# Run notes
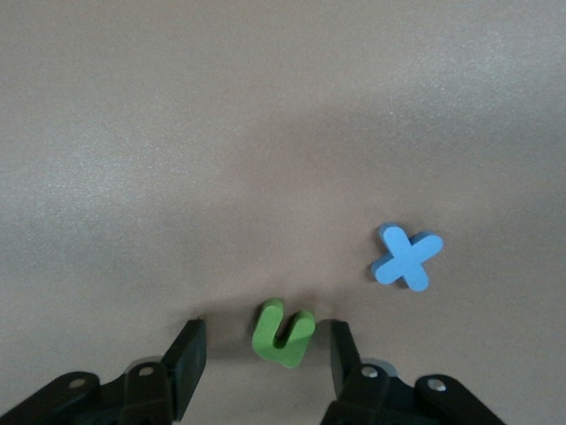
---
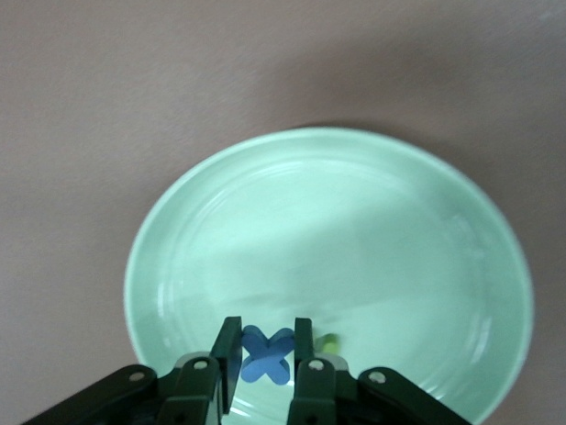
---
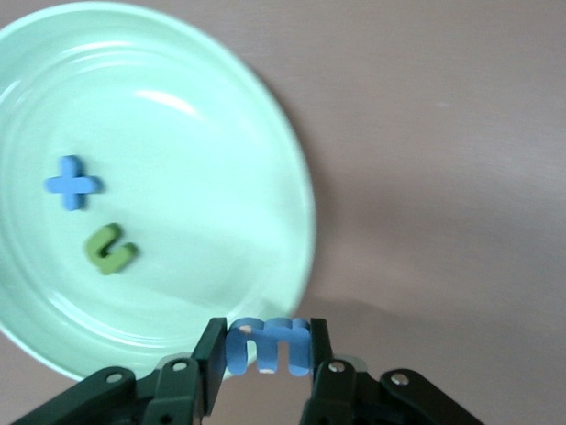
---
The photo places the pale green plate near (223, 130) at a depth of 18.2 centimetres.
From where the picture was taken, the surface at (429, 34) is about 16.5 centimetres away.
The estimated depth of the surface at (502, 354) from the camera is 19.4 centimetres.
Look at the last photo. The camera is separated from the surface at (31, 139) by 19.7 centimetres.
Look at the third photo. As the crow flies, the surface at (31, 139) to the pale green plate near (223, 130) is 10.9 centimetres.
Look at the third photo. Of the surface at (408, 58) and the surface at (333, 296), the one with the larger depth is the surface at (333, 296).
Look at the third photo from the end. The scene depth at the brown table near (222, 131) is 14.3 centimetres.
